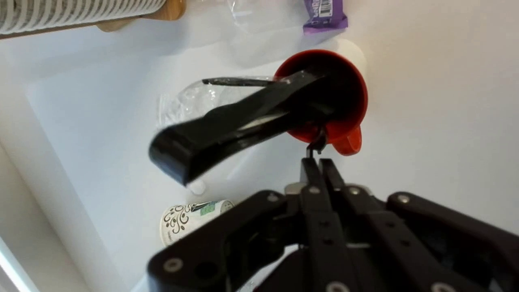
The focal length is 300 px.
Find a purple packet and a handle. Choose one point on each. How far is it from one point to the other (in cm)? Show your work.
Purple packet: pixel (324, 18), depth ≈ 31.4 cm
Handle: pixel (350, 143), depth ≈ 29.9 cm
Offset in the image plane ≈ 13.4 cm
Depth offset = 31.4 − 29.9 = 1.5 cm
Total distance = √(offset in the image plane² + depth offset²) = √(13.4² + 1.5²) = 13.5 cm
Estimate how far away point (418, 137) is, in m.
0.355
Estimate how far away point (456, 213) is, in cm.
11.2
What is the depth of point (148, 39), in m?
0.429
